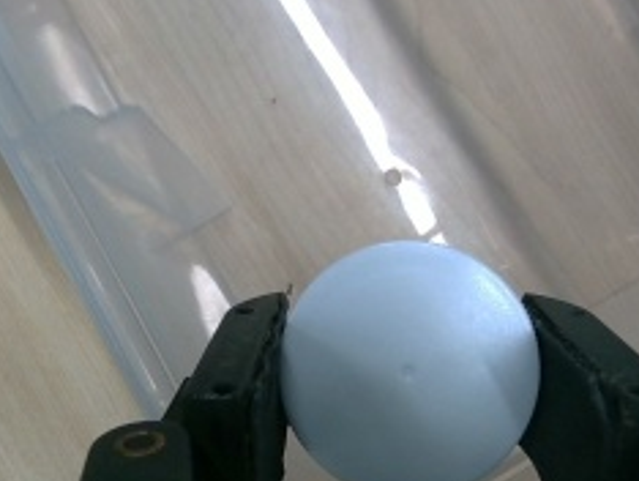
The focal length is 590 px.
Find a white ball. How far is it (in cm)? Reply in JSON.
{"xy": [410, 375], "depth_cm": 8.6}
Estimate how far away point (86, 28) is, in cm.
20.4
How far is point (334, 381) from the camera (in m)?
0.088
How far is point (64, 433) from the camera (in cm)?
20.0
